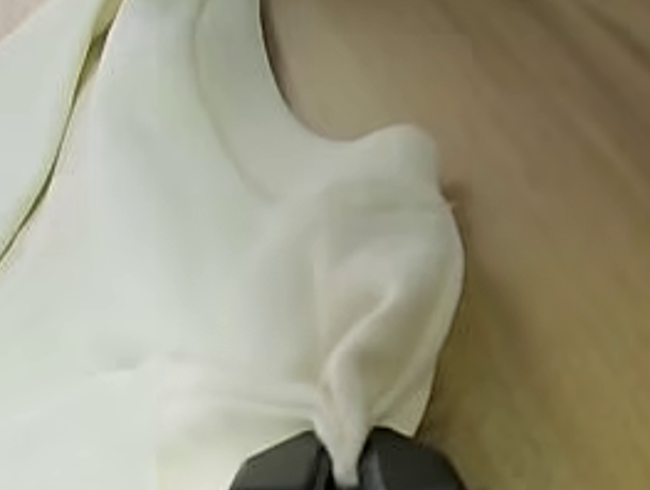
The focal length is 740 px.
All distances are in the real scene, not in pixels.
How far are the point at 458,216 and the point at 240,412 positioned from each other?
0.050 meters

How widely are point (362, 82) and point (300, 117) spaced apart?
16mm

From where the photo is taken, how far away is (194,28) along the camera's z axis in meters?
0.206

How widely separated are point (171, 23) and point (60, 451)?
4.60 inches

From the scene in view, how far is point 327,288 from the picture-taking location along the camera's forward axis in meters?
0.117

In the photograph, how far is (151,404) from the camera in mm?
133

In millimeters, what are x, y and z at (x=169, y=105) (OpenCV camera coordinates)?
(-39, -34, 193)

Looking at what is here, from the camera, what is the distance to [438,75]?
6.35 inches

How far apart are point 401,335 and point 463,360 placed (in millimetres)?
12

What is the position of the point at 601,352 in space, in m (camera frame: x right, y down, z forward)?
(0.041, 0.016, 0.109)

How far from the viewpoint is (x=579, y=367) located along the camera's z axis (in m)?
0.110

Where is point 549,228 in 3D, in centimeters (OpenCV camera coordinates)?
(3.7, -0.2, 12.5)

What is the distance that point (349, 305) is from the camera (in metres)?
0.113

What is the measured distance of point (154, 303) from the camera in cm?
14.7

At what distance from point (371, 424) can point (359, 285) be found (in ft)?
0.079

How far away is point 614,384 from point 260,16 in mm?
146

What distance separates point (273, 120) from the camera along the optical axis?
0.180m

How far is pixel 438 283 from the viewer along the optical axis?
11.6 cm
